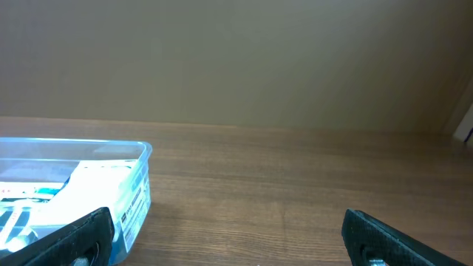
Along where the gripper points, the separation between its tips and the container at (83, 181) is 162 mm.
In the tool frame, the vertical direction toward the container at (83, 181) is down.
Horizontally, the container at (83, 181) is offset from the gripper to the left.
